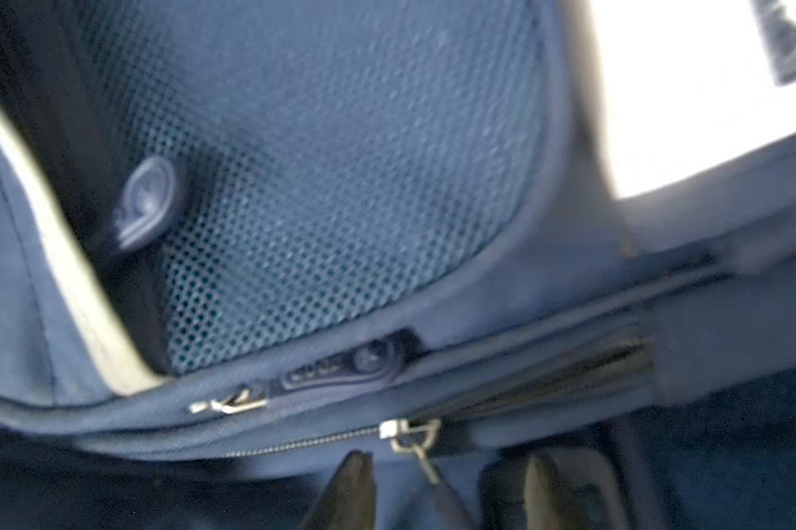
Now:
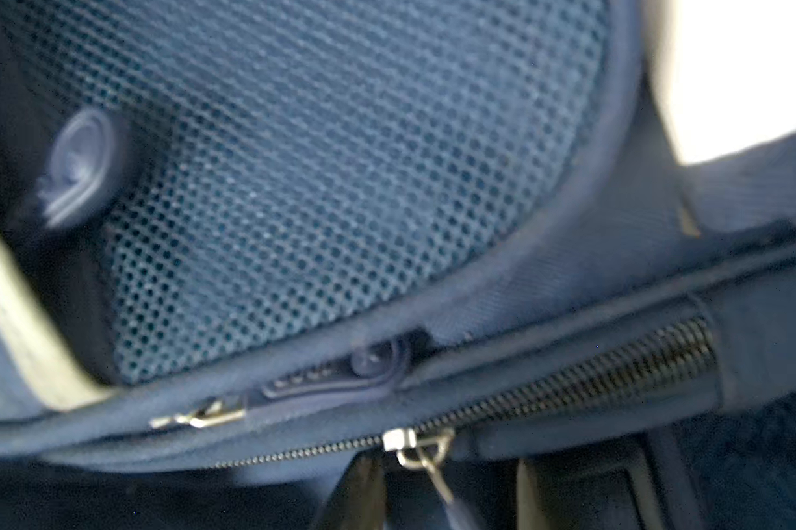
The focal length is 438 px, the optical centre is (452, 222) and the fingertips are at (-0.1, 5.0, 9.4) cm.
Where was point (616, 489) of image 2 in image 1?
[581, 479]
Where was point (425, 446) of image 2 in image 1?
[415, 433]
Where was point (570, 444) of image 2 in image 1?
[536, 431]
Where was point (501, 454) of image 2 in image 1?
[479, 441]
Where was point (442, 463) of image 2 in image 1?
[430, 449]
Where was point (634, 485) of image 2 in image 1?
[596, 476]
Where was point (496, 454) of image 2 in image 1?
[475, 440]
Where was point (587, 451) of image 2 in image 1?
[552, 439]
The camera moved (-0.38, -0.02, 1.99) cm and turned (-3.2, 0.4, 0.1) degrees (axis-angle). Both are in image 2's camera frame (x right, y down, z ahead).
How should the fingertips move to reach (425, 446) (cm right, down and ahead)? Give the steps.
In image 1: (415, 433)
Lens distortion: small
Corrected for the turn = (415, 433) rotated by (3.2, -0.4, -0.1) degrees = (413, 404)
Shift in y = 404 − 446 = -42 px
Pixels from centre = 404 − 222 = 182 px
Depth = (focal length × move down − pixels from centre × move ahead) / shift = (438 × (-0.02) − 182 × 1.99) / (-42) = (-8.76 − 362.18) / (-42) = -370.94 / (-42) = 8.8 cm
Right of the camera ≈ -0.6 cm
Down from the camera ≈ 4.2 cm
Offset = (right, down, depth) − fingertips = (-0.6, 4.2, 8.8) − (-0.1, 5.0, 9.4) = (-0.5, -0.8, -0.6) cm
Between the fingers? yes
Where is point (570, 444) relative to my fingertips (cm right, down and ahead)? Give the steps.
In image 1: (536, 431)
Lens distortion: small
Corrected for the turn = (536, 431) rotated by (3.2, -0.4, -0.1) degrees = (531, 401)
Shift in y = 401 − 444 = -43 px
Pixels from centre = 401 − 222 = 179 px
Depth = (focal length × move down − pixels from centre × move ahead) / shift = (438 × (-0.02) − 179 × 1.99) / (-43) = (-8.76 − 356.21) / (-43) = -364.97 / (-43) = 8.5 cm
Right of the camera ≈ 2.3 cm
Down from the camera ≈ 4.0 cm
Offset = (right, down, depth) − fingertips = (2.3, 4.0, 8.5) − (-0.1, 5.0, 9.4) = (2.4, -1.0, -0.9) cm
Between the fingers? maybe
